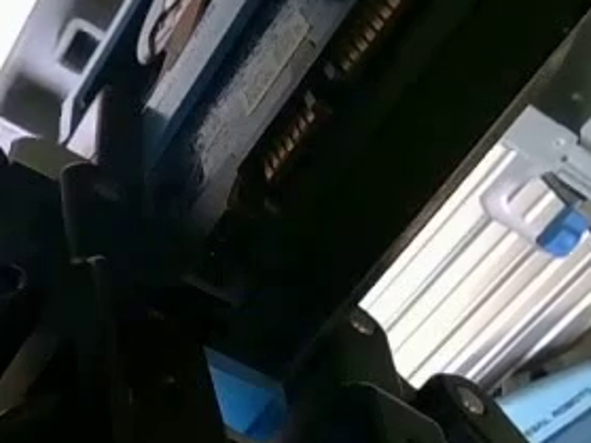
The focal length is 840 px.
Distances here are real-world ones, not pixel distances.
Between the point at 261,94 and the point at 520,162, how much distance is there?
10.62 inches

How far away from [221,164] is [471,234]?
1.475 ft

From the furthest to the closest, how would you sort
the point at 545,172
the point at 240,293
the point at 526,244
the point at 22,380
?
the point at 526,244, the point at 545,172, the point at 240,293, the point at 22,380

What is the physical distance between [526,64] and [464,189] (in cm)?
43.3

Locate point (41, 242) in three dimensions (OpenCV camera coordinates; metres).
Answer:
(-0.033, 0.003, 0.106)

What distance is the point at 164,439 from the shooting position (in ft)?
0.258

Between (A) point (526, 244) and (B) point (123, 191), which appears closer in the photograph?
(B) point (123, 191)

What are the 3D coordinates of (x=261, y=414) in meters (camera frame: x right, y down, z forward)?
(-0.005, 0.028, 0.122)

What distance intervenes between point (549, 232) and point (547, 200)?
0.050ft

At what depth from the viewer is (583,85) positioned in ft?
1.151

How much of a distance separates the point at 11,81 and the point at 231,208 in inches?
14.99

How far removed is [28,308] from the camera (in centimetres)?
10.8

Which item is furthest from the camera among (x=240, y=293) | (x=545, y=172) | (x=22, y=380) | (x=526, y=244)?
(x=526, y=244)

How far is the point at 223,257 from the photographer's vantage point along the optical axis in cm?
11.6

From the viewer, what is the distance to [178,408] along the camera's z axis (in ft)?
0.274

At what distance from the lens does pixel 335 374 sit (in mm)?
117

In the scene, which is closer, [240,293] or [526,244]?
[240,293]

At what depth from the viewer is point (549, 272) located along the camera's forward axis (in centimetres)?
57.6

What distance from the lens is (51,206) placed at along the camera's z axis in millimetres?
111

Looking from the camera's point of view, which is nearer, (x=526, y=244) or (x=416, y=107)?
(x=416, y=107)

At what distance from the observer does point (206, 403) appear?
86 millimetres

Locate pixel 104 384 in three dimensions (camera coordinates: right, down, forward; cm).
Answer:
(-1.9, 1.6, 8.1)
